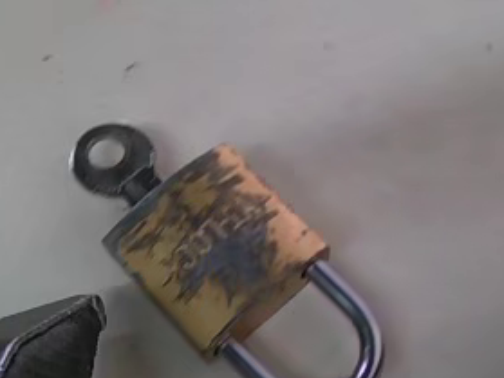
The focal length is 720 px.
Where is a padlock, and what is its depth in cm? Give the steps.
Pixel: (215, 248)
Edge pixels: (170, 319), (286, 205)
Span in pixels = sqrt((286 - 170)^2 + (319 - 205)^2) = 163 px
Real span: about 2.2 cm
Depth = focal length * real span / span in pixels = 720 * 2.2 / 163 = 9.7 cm
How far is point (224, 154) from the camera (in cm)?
10.2
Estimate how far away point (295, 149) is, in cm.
11.2
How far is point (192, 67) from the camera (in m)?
0.118
